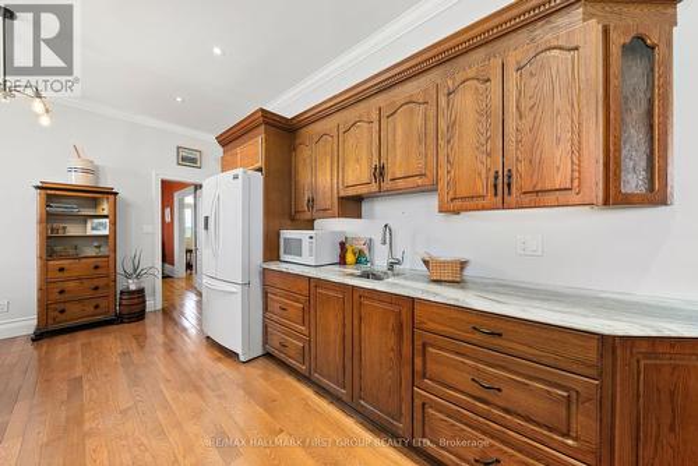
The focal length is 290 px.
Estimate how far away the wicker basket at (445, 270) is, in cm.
178.5
